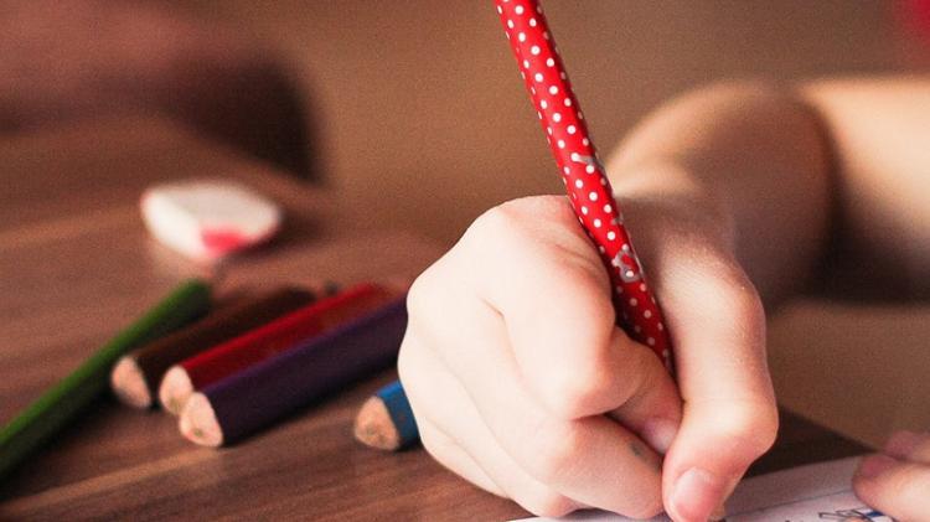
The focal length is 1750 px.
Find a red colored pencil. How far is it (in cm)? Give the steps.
Position in the image: (265, 342)
Edge pixels: (159, 392), (385, 288)
Apparent size = sqrt((385 - 159)^2 + (392 - 288)^2) = 249 px
Physical size ≈ 4.5 cm
Distance from the camera = focal length * physical size / apparent size = 1750 * 4.5 / 249 = 31.6 cm
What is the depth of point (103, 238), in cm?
41.3
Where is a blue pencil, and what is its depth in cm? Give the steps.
Position in the image: (387, 420)
Edge pixels: (381, 449), (394, 381)
Apparent size = sqrt((394 - 381)^2 + (449 - 381)^2) = 69 px
Physical size ≈ 1.2 cm
Distance from the camera = focal length * physical size / apparent size = 1750 * 1.2 / 69 = 30.4 cm
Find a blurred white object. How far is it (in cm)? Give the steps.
Position in the image: (208, 217)
Edge pixels: (143, 212), (280, 222)
Apparent size = sqrt((280 - 143)^2 + (222 - 212)^2) = 137 px
Physical size ≈ 3.2 cm
Distance from the camera = focal length * physical size / apparent size = 1750 * 3.2 / 137 = 40.9 cm
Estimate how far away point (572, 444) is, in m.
0.247
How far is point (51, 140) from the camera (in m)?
0.503
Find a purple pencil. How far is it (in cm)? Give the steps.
Position in the image: (294, 378)
Edge pixels: (182, 433), (406, 321)
Apparent size = sqrt((406 - 182)^2 + (433 - 321)^2) = 250 px
Physical size ≈ 4.4 cm
Distance from the camera = focal length * physical size / apparent size = 1750 * 4.4 / 250 = 30.8 cm
